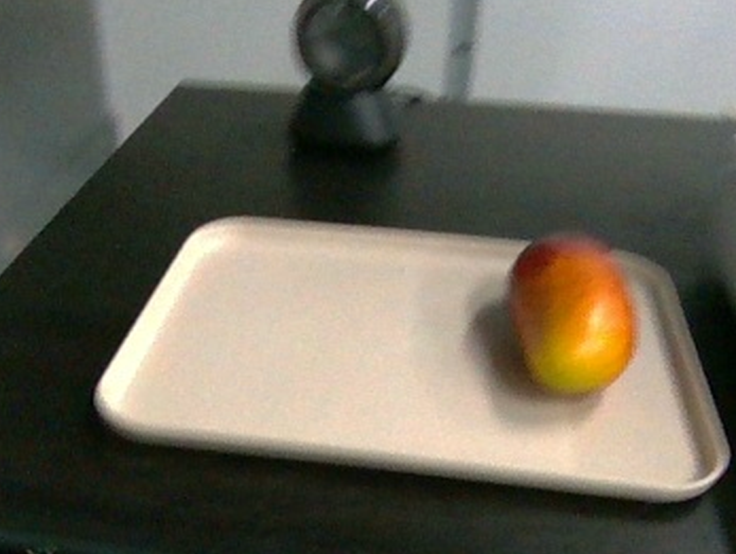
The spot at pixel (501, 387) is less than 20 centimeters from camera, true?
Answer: No
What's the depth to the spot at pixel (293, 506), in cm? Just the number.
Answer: 37.5
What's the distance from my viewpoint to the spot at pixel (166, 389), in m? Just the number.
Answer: 0.439
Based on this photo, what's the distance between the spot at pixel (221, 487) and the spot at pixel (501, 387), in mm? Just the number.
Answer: 158
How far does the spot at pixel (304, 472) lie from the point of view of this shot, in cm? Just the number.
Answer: 39.4
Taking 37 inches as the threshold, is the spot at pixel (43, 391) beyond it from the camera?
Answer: No
